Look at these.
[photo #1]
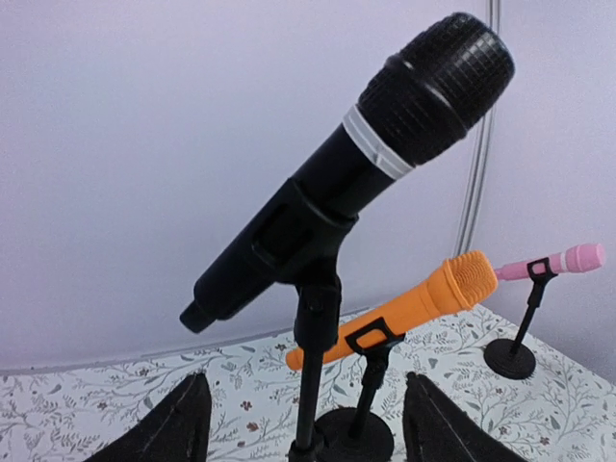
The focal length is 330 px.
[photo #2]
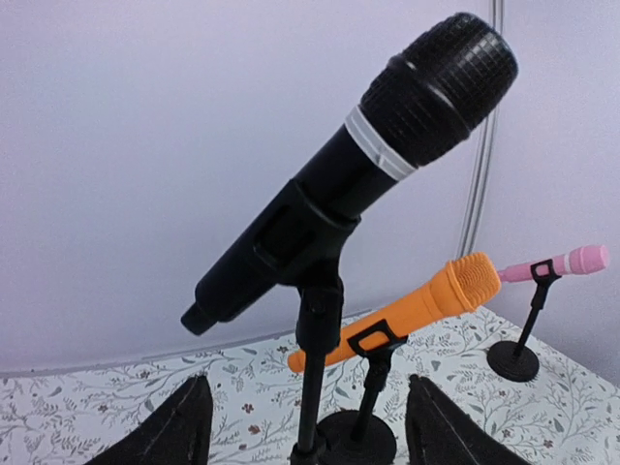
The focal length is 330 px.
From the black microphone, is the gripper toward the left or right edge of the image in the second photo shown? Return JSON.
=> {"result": "left"}
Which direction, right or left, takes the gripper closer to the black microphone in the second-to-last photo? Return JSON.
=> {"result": "right"}
